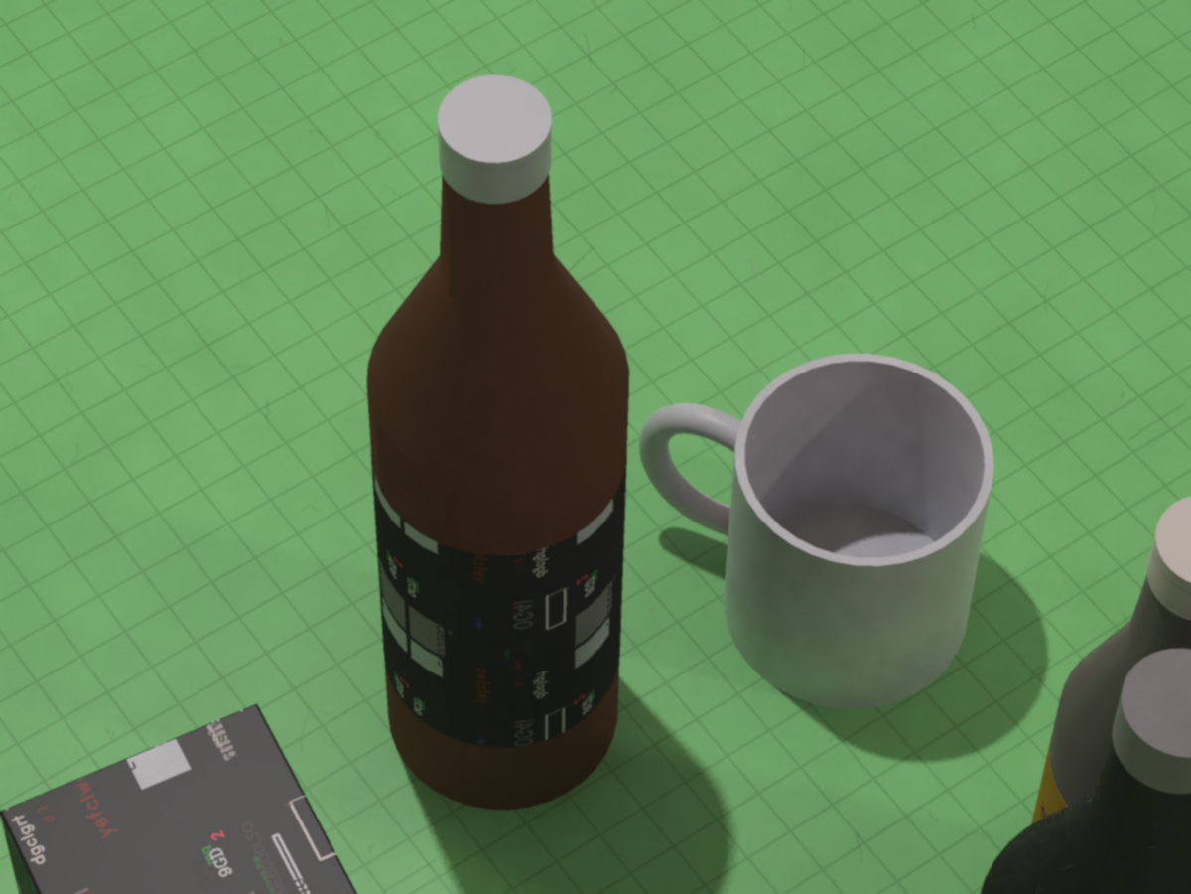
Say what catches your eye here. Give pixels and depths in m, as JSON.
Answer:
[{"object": "mug", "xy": [847, 494], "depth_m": 1.253}]

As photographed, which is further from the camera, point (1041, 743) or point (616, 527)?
point (1041, 743)

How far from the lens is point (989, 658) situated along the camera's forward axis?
1.23 meters

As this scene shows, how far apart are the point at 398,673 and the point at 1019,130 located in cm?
35.2

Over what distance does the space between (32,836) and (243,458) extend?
33.8 cm

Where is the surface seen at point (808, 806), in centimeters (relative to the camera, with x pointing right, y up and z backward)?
(6.9, -11.6, -119.4)

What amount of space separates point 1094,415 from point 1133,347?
0.112 feet

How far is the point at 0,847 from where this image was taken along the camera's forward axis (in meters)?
1.18

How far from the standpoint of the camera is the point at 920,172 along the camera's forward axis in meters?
1.35

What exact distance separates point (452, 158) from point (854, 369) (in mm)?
264

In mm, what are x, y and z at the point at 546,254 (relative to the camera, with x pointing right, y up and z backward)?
(-13, 52, -1004)

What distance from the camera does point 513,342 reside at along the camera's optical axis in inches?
40.00

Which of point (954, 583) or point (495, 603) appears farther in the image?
point (954, 583)

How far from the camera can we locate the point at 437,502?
1054 millimetres

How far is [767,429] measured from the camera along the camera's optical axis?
1199mm

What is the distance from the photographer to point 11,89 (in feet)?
4.48

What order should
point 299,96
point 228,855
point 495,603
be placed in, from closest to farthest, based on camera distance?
point 228,855 → point 495,603 → point 299,96

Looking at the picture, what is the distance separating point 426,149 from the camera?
4.431 feet
